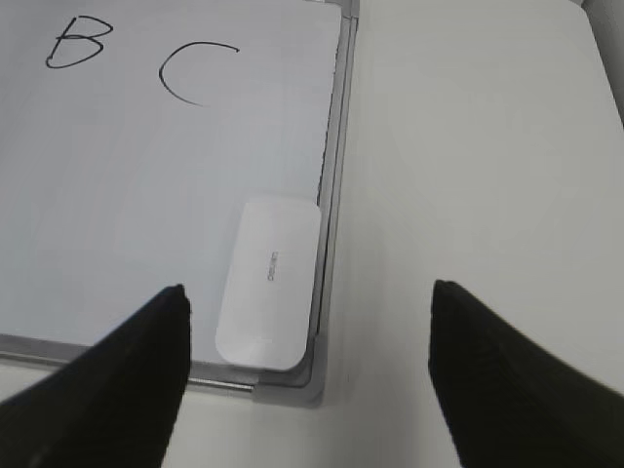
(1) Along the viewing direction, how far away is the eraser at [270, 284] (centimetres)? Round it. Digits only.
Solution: 35
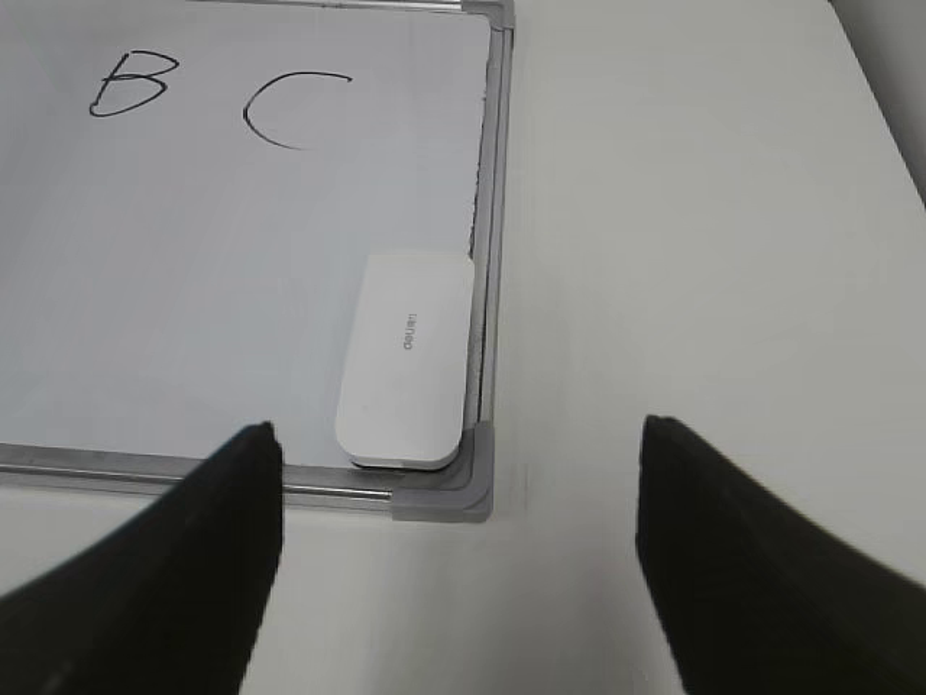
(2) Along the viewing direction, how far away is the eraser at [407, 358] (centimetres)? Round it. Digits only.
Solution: 38
